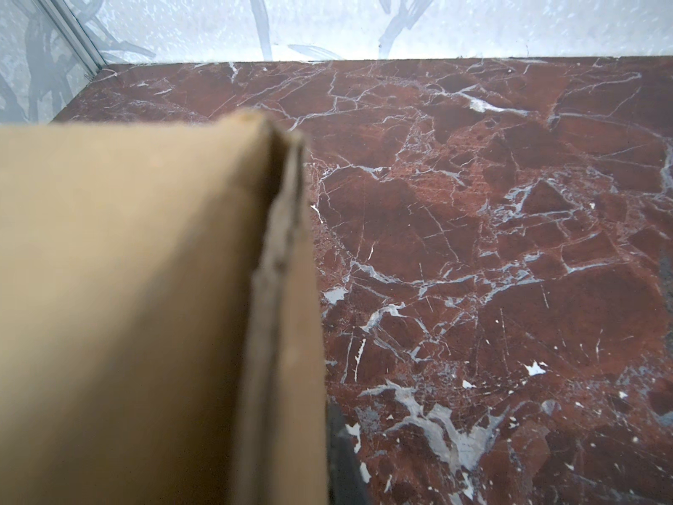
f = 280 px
greater camera distance (the surface at (359, 402), the surface at (467, 49)):
the surface at (467, 49)
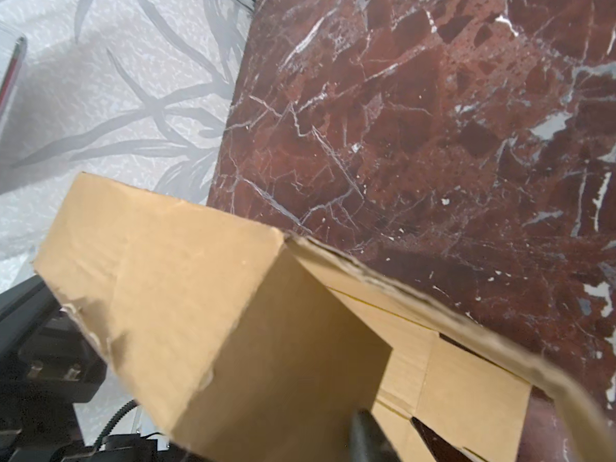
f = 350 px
greater camera distance (the surface at (592, 310), the surface at (320, 4)):
the surface at (320, 4)
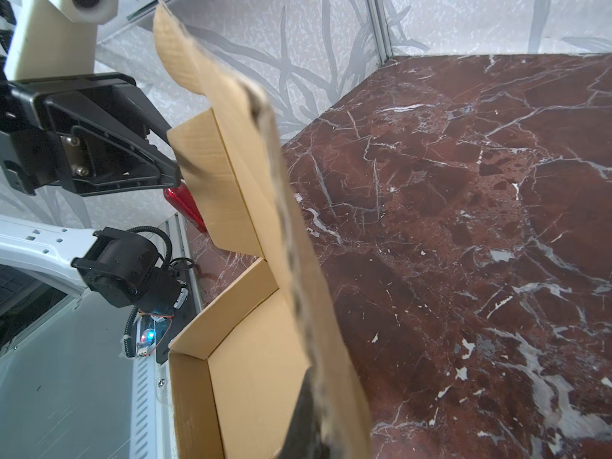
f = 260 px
greater camera distance (the surface at (212, 165), the surface at (349, 441)):
the surface at (212, 165)
